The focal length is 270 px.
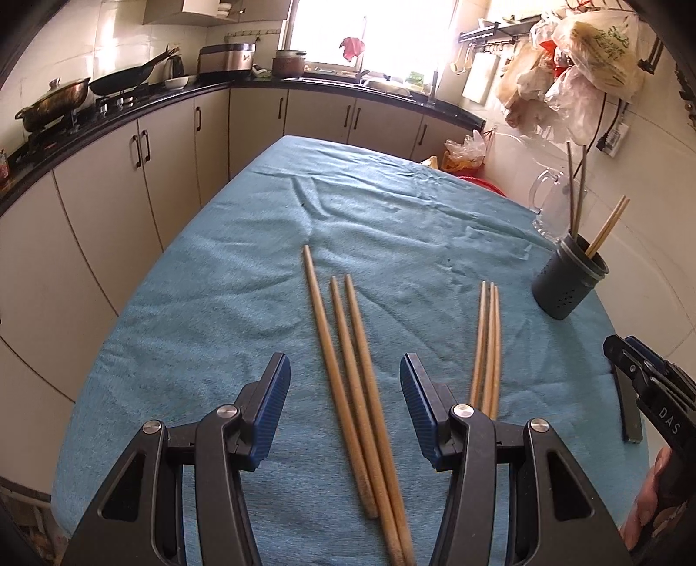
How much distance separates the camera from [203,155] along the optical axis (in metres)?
1.14

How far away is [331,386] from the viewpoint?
6.91 inches

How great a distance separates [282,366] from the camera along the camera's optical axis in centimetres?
10.8

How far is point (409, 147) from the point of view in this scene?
1312mm

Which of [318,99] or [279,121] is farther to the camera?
[279,121]

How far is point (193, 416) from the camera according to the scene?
0.14m

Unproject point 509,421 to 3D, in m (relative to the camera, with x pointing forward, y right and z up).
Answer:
(0.175, 0.138, -0.111)

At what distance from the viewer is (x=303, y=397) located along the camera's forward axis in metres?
0.17

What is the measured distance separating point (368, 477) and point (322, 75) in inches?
81.14

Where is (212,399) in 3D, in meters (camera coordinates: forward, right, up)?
(0.148, -0.087, -0.071)

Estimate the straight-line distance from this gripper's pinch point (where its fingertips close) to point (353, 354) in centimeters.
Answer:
6.3

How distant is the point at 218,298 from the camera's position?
0.20 m

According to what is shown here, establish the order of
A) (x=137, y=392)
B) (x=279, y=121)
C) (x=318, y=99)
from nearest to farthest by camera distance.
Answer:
1. (x=137, y=392)
2. (x=318, y=99)
3. (x=279, y=121)

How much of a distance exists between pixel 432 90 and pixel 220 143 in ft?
4.67

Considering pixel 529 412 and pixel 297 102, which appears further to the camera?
pixel 297 102

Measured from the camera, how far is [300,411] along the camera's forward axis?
159 mm

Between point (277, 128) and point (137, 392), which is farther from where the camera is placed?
point (277, 128)

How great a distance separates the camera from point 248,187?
32.8cm

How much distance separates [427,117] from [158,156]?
131.3cm

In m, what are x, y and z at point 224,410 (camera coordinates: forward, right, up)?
(0.075, -0.040, -0.039)

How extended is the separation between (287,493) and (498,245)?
413 mm

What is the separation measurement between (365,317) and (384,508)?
0.490 feet

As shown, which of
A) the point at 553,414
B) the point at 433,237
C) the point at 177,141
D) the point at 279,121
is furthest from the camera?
the point at 279,121

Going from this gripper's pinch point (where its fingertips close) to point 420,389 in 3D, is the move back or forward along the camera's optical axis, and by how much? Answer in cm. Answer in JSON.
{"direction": "back", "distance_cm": 3.9}

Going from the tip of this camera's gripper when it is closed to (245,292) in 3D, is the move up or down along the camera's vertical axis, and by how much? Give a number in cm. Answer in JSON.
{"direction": "up", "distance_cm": 3.3}

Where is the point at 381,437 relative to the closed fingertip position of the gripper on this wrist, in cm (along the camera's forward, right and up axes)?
(2.0, 2.3, -5.9)

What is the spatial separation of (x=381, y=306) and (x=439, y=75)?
1944 millimetres
